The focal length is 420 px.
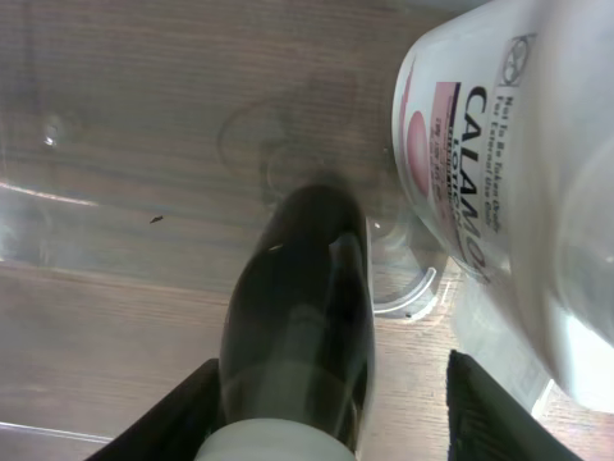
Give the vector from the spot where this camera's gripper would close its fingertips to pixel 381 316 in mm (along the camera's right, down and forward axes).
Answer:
(28, 1, 73)

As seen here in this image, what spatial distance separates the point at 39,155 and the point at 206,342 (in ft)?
0.313

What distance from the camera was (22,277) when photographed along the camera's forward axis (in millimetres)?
170

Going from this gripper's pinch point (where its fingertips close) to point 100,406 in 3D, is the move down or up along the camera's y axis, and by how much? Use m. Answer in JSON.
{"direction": "down", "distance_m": 0.046}

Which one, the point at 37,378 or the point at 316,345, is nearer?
the point at 316,345

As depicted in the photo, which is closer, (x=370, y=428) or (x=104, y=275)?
(x=104, y=275)

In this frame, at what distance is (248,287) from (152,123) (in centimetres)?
8.0

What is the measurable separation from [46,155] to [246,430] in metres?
0.134

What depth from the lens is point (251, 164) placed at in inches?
5.87

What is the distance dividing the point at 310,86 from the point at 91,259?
0.108 meters

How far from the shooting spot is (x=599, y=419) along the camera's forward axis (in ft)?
0.592

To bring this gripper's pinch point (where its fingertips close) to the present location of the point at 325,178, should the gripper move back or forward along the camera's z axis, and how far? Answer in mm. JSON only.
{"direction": "forward", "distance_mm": 54}

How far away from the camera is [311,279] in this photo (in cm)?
9.6

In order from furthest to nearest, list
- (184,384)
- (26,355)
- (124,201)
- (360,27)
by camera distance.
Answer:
(26,355), (124,201), (360,27), (184,384)

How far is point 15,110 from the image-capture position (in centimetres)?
14.7

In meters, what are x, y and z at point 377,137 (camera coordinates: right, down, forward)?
(0.025, -0.032, 0.143)

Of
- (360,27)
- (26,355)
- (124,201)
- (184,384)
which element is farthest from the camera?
(26,355)

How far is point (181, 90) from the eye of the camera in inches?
5.57

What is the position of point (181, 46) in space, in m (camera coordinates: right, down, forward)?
(-0.041, -0.060, 0.137)

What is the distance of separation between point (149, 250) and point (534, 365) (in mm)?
166

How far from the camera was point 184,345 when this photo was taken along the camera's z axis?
17.7 cm

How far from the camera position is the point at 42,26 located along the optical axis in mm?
137

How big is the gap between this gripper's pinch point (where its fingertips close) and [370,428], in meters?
0.112

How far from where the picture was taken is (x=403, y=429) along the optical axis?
0.616 feet

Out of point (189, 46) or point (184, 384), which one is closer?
point (184, 384)

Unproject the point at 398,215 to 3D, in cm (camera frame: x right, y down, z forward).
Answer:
(3.4, -0.5, 15.3)
